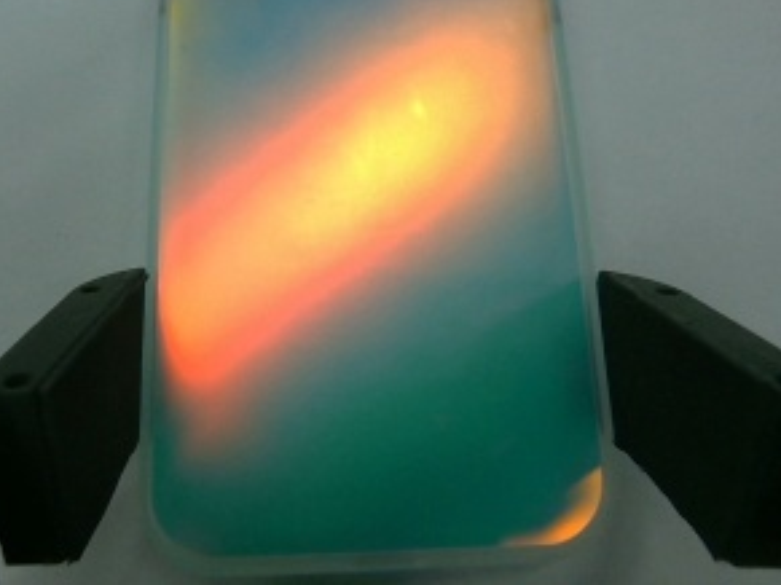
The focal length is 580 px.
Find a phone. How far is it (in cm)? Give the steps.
Location: (374, 422)
Edges: (157, 257), (583, 257)
Span in pixels = 583 - 157 = 426 px
True span ≈ 6.8 cm
Depth = focal length * true span / span in pixels = 580 * 6.8 / 426 = 9.3 cm
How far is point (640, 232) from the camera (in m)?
0.11
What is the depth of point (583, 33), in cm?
12.1
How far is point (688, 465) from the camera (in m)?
0.07
